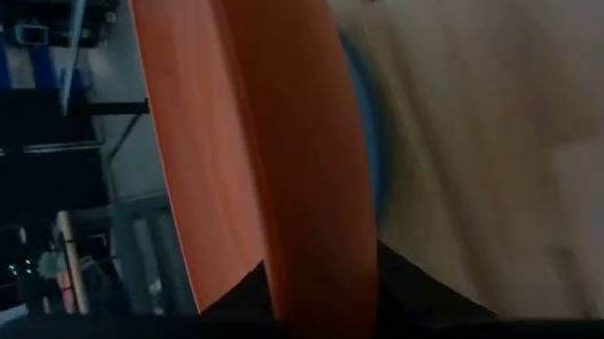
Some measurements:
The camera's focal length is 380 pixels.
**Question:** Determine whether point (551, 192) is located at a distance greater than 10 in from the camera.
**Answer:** No.

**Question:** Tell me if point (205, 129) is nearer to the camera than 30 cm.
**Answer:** Yes.

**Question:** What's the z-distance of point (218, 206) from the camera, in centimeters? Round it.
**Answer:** 19 cm.

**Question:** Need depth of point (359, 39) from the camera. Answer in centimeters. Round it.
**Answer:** 27 cm.

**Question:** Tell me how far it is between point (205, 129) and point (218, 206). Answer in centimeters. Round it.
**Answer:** 4 cm.

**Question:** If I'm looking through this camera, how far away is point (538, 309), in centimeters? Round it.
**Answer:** 20 cm.

